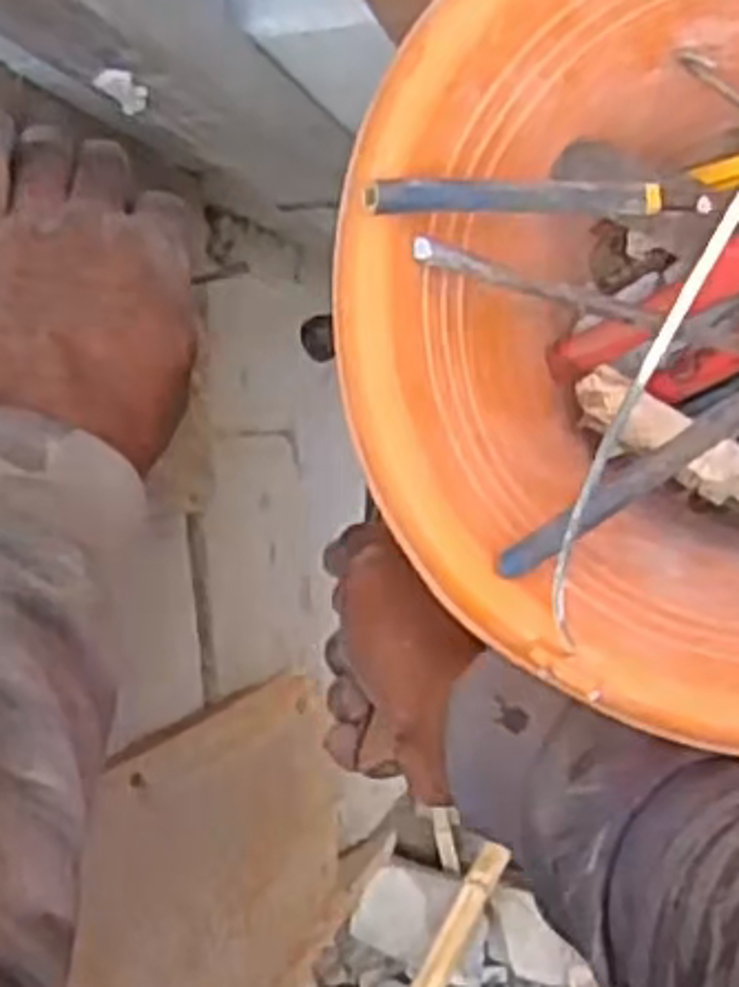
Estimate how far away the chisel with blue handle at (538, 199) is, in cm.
39.3
